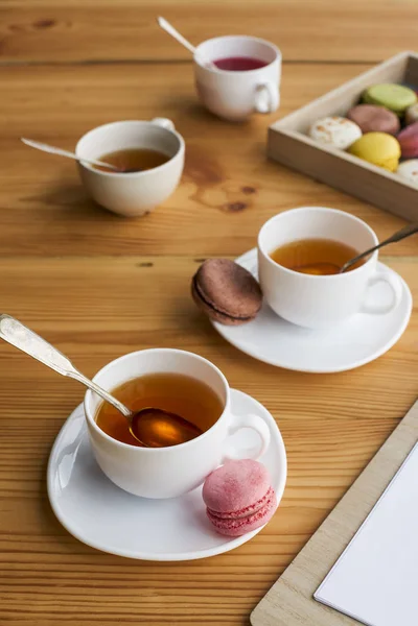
* **Euclidean the brown macaron near (226, 292)–the yellow macaron near (377, 149):** 9.8 inches
* **Euclidean the small white cup near (179, 457)–the pink macaron near (239, 497):** 1.7 inches
* **farther of the white saucer near (141, 514) and the yellow macaron near (377, 149):** the yellow macaron
* **the brown macaron near (226, 292) compared to the pink macaron near (239, 497), nearer:** the pink macaron
* **estimated width of the white saucer near (141, 514):** 5.5 inches
* **longest side of the yellow macaron near (377, 149):** 1.6 inches
